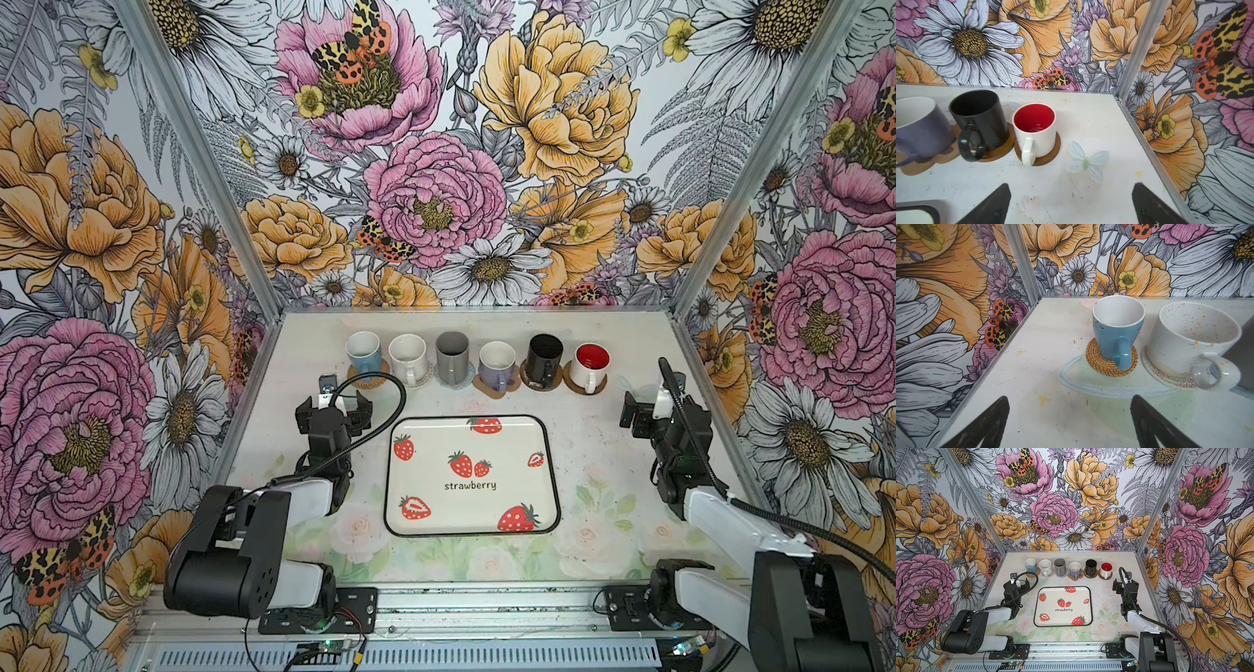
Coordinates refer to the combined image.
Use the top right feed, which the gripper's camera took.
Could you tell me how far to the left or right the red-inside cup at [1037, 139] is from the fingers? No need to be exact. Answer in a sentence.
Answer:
Measured sideways from the fingers, the position of the red-inside cup at [1037, 139] is 6 centimeters left.
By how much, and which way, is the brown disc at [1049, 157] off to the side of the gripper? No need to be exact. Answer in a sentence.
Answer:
Laterally, the brown disc at [1049, 157] lies away from the gripper tips by 5 centimeters left.
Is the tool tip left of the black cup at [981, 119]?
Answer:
no
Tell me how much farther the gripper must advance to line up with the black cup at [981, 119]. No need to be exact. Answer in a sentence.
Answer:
Measured along the approach axis, the fingertips are short of the black cup at [981, 119] by 14 centimeters.
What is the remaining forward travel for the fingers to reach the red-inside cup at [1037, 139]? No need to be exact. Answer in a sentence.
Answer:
The gripper's remaining advance to be level with the red-inside cup at [1037, 139] is 13 centimeters.
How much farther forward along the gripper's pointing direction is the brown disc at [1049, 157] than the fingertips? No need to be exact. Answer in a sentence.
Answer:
To be level with the brown disc at [1049, 157], the gripper must still advance 16 centimeters.
